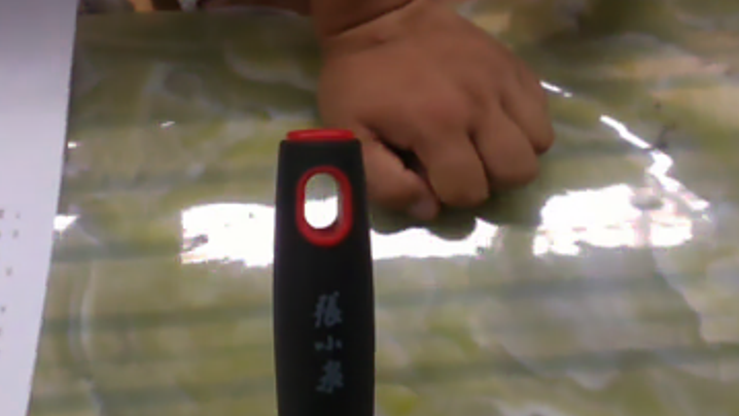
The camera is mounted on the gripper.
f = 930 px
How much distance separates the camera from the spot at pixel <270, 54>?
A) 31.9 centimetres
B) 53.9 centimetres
B
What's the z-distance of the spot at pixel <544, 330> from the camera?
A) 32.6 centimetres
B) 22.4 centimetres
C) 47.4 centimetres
C
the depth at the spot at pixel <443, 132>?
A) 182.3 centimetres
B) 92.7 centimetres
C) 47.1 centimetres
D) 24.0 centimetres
C
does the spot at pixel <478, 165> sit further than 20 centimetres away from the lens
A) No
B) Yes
B
